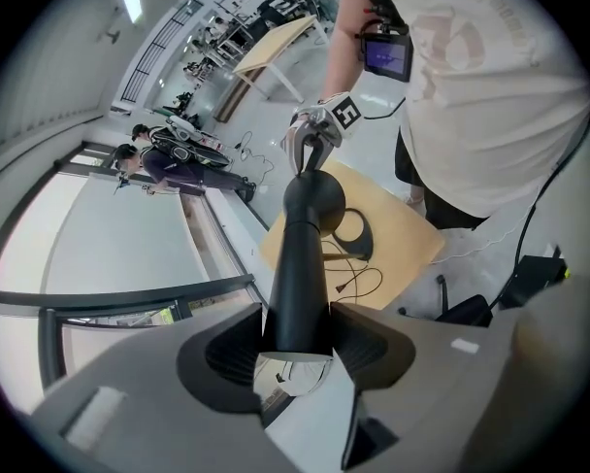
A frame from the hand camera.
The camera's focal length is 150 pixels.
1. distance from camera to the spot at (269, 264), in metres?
Roughly 0.774 m.
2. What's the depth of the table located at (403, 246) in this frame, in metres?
It's roughly 0.439 m from the lens.
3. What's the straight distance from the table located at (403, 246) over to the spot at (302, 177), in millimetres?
Straight line: 420 mm.
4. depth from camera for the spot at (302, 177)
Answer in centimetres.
29.1 cm, roughly.
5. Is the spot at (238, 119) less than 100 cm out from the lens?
Nope.
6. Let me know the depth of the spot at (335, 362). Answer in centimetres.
78.9 cm or so.
